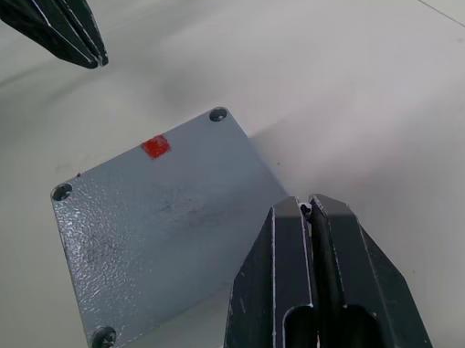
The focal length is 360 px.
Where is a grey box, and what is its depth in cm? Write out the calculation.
Position in the image: (160, 224)
Endpoints: (76, 298), (286, 195)
Span in the image = sqrt((286 - 76)^2 + (298 - 195)^2) = 234 px
Actual span ≈ 7.7 cm
Distance = focal length * actual span / span in the image = 360 * 7.7 / 234 = 11.8 cm
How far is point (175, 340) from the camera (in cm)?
12.3
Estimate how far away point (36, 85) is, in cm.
27.2
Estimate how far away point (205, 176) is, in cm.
13.6
